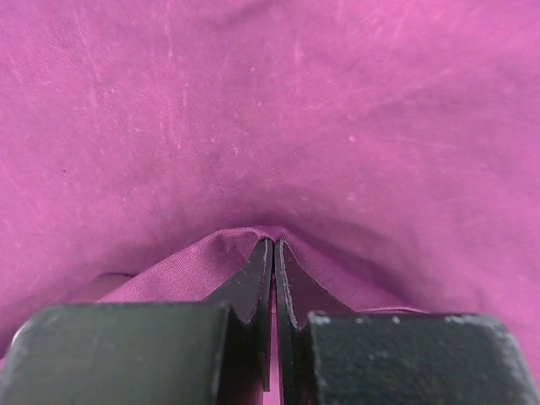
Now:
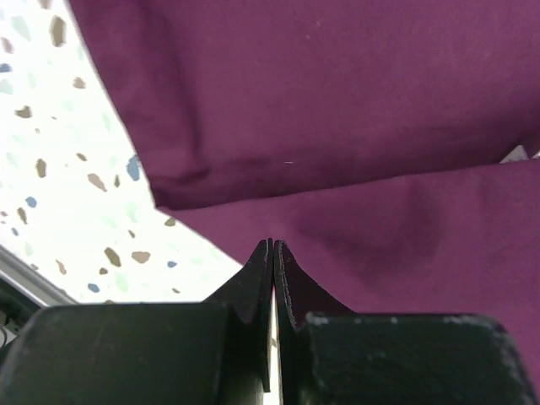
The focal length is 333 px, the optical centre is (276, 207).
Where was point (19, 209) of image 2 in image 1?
out of view
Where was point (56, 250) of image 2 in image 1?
out of view
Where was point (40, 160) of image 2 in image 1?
out of view
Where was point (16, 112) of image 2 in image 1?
out of view
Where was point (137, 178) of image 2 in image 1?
out of view
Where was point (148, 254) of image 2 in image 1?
out of view
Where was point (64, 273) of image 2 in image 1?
out of view
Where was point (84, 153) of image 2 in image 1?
out of view
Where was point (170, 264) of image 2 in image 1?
out of view
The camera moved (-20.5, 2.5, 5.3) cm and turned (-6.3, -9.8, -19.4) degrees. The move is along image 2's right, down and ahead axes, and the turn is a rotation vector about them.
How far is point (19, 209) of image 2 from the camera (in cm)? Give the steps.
Same point in image 1: out of view, so can't triangulate
Estimated depth ≈ 32.2 cm
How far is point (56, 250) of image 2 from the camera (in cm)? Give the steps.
Same point in image 1: out of view, so can't triangulate
Estimated depth ≈ 32.8 cm
